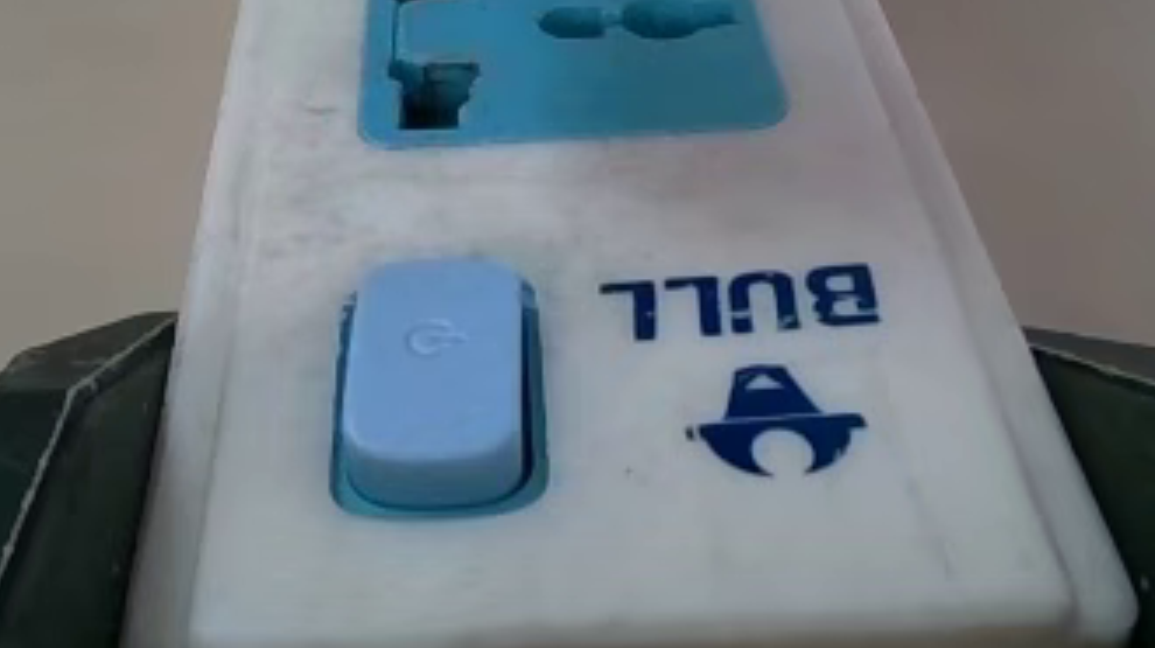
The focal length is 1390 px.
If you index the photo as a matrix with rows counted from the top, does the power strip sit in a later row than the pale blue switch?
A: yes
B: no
A
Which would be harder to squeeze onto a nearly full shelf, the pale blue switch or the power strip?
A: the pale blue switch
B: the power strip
B
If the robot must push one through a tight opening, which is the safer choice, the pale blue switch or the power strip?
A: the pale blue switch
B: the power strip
A
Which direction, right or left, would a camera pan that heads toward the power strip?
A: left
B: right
B
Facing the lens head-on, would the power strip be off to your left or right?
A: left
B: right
A
